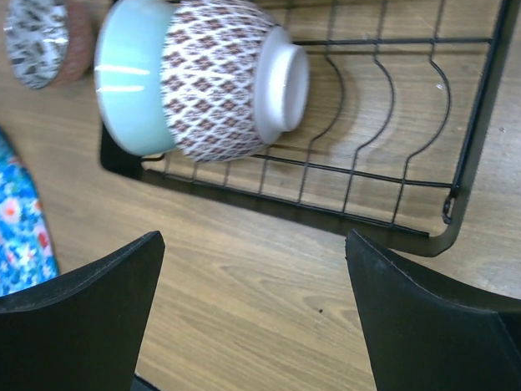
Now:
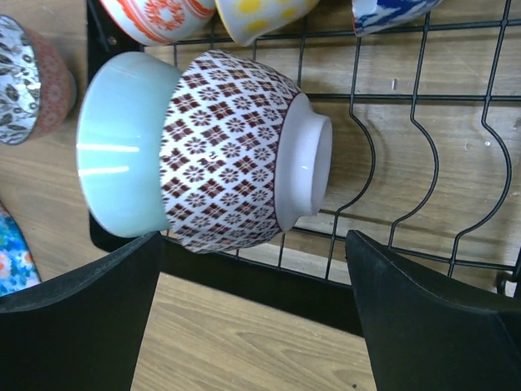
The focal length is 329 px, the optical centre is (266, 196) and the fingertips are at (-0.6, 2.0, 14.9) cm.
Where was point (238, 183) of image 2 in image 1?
[224, 101]
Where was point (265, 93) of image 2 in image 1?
[244, 26]
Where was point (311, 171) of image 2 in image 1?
[284, 93]
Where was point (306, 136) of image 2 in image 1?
[279, 63]
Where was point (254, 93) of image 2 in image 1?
[234, 27]
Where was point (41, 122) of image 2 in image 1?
[63, 69]
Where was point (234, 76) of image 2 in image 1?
[218, 12]
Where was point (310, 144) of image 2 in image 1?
[283, 70]
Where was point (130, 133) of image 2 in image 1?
[141, 58]
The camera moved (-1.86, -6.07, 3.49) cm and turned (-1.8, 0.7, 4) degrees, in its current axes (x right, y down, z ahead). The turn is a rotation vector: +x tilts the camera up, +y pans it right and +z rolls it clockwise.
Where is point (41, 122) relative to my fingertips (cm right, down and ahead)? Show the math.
Match in image 1: (63, 69)
Lens distortion: small
Corrected for the turn = (63, 69) rotated by (1.8, -0.7, -4) degrees = (46, 71)
Shift in y = 71 − 122 = -51 px
Pixels from centre = 71 − 196 = -125 px
Depth = (focal length × move down − pixels from centre × move ahead) / shift = (329 × (-6.07) − (-125) × 3.49) / (-51) = (-1997.03 − (-436.25)) / (-51) = -1560.78 / (-51) = 30.6 cm
Right of the camera ≈ -21.2 cm
Down from the camera ≈ -7.0 cm
Offset = (right, down, depth) − fingertips = (-21.2, -7.0, 30.6) − (-0.6, 2.0, 14.9) = (-20.6, -9.0, 15.7) cm
Between the fingers? no
